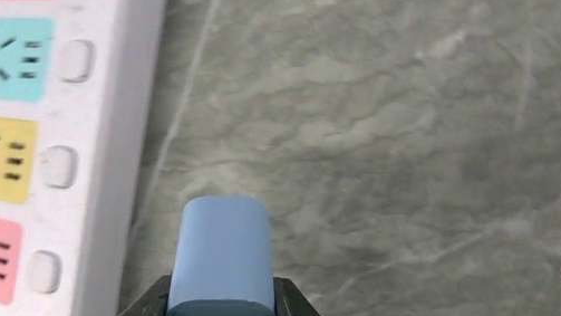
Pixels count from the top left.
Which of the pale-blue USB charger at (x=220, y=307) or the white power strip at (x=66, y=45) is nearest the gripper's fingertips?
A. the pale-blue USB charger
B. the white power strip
A

